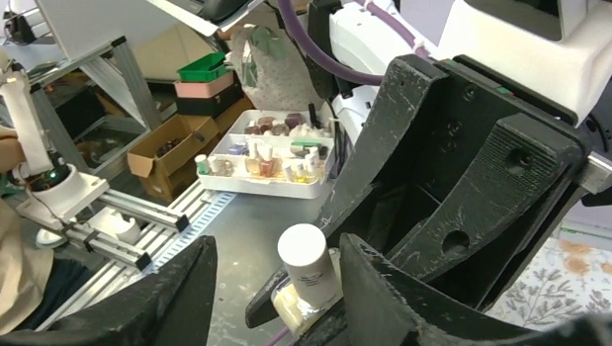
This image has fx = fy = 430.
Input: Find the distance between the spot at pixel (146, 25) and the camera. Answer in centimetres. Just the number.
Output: 224.7
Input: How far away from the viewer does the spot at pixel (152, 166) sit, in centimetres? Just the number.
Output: 217.5
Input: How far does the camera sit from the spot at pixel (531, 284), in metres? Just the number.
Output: 0.599
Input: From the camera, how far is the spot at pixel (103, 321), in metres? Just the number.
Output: 0.069
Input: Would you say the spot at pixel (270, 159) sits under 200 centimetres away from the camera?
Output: yep
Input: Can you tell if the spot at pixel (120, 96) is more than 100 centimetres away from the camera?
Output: yep
